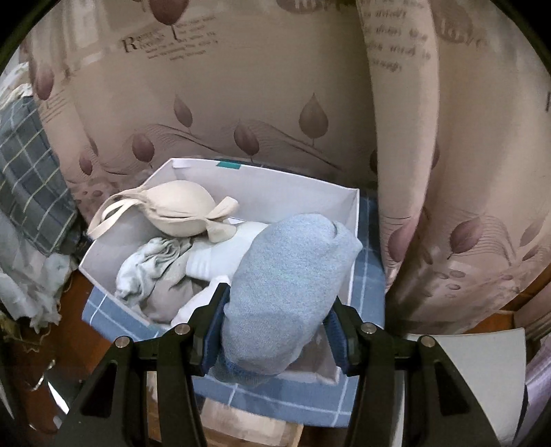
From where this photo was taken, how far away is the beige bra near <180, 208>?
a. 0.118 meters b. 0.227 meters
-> b. 0.227 meters
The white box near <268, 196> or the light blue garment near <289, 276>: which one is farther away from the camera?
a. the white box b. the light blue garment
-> a. the white box
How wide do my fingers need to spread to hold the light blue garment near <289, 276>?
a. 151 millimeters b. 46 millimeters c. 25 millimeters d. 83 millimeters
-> b. 46 millimeters
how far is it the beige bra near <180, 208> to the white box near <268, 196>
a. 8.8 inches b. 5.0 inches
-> b. 5.0 inches
